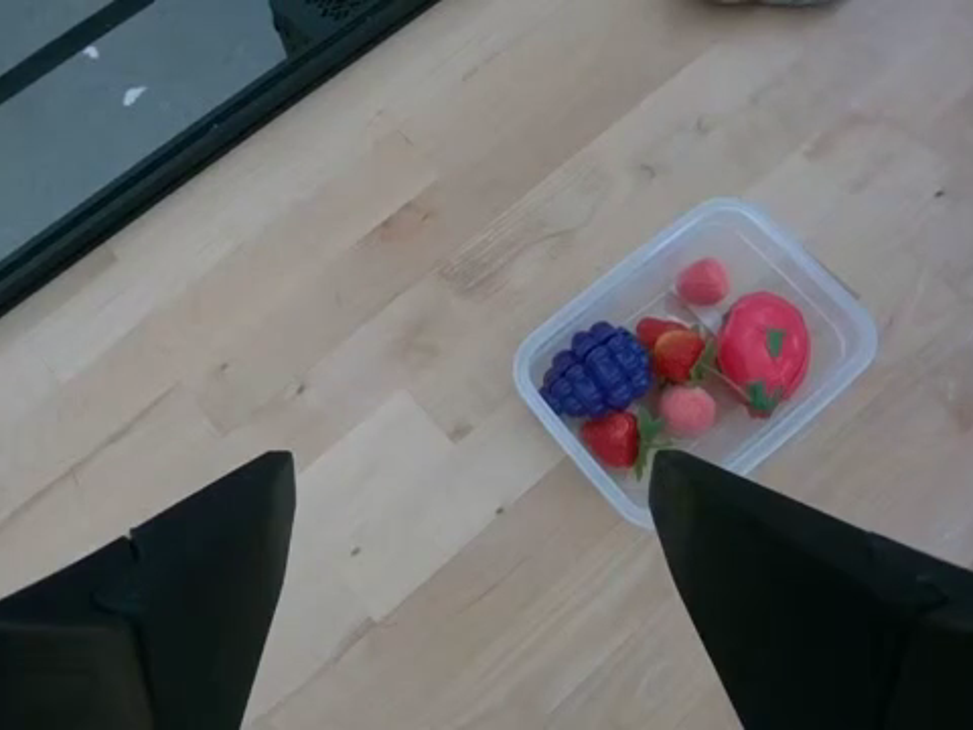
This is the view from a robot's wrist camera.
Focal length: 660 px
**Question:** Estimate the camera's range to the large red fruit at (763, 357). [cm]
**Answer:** 34.5 cm.

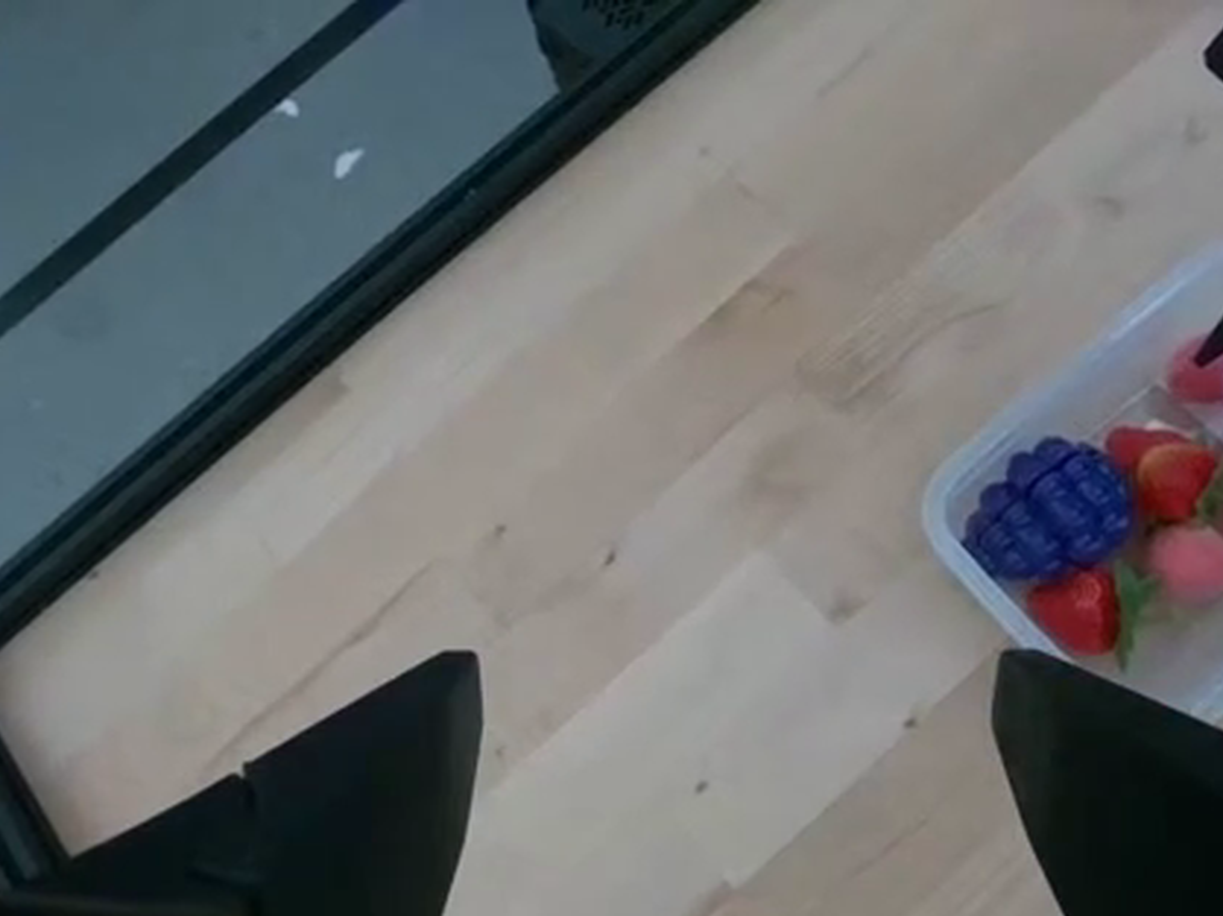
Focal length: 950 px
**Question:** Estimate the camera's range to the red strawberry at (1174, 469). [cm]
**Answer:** 33.6 cm.

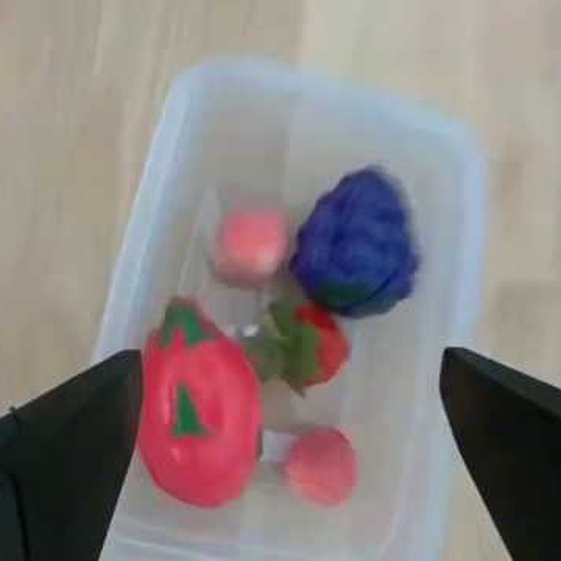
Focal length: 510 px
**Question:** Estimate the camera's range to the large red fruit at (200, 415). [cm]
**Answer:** 16.2 cm.

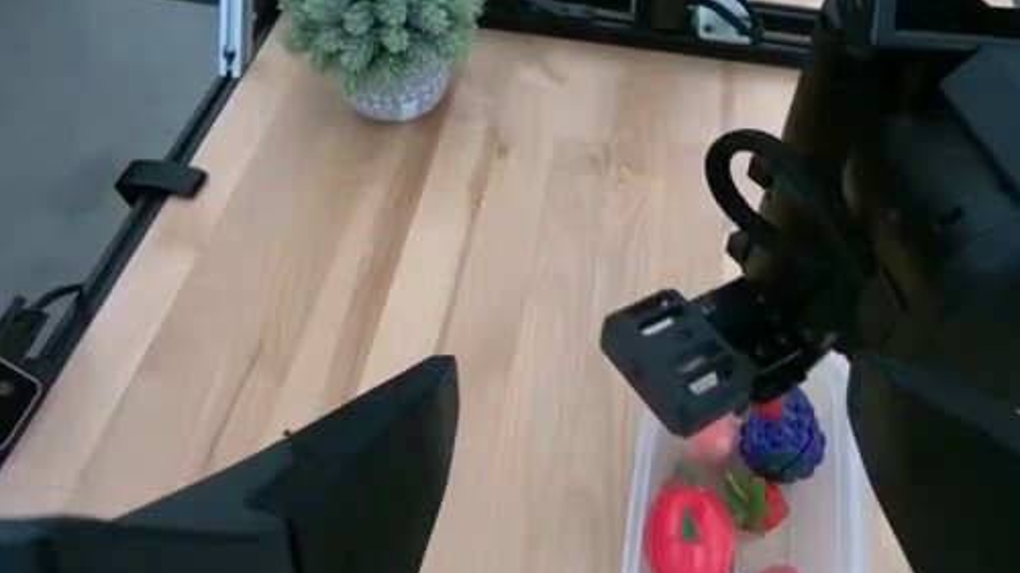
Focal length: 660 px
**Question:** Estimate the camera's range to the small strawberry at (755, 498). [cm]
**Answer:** 36.5 cm.

